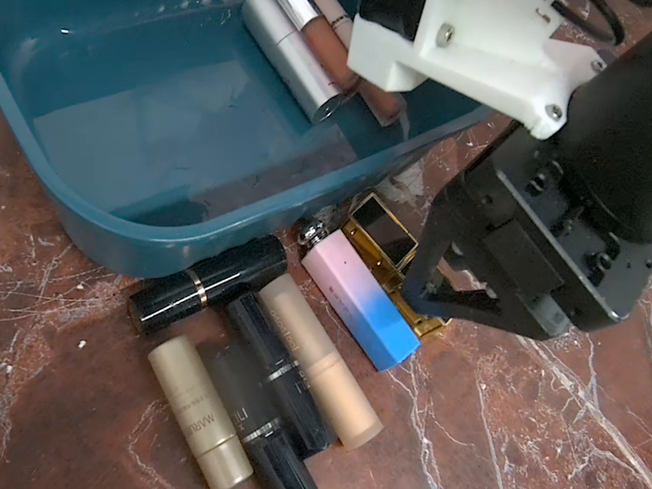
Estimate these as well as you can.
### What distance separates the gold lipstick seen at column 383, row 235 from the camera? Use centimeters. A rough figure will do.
It's about 29cm away.

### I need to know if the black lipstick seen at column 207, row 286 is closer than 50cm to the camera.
Yes

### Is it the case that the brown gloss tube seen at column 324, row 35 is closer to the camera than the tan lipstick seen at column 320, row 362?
No

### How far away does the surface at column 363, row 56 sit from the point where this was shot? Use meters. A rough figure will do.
Approximately 0.23m.

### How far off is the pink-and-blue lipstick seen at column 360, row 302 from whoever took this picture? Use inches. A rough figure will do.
10in from the camera.

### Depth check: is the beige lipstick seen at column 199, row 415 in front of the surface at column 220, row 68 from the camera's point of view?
Yes

